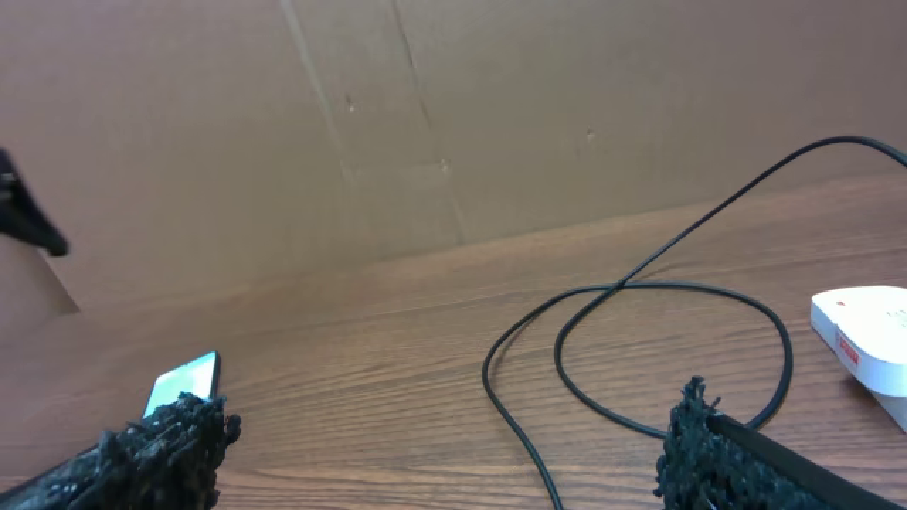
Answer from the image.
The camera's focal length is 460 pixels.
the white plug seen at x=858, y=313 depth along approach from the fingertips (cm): 18.2
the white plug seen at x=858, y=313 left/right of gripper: right
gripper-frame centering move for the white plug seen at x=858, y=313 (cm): right 26.4, then down 8.7
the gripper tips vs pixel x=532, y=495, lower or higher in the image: higher
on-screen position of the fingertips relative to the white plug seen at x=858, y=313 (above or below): below
